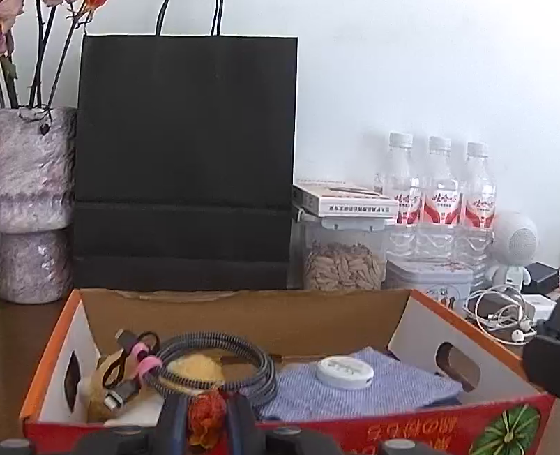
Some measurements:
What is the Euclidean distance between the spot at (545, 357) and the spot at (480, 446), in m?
Approximately 0.134 m
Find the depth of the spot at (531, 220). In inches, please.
Approximately 28.6 in
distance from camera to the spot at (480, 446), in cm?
Approximately 29.1 cm
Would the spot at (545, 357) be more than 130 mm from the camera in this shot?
Yes
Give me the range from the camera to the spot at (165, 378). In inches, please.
Approximately 12.0 in
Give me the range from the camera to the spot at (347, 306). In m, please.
Approximately 0.499 m
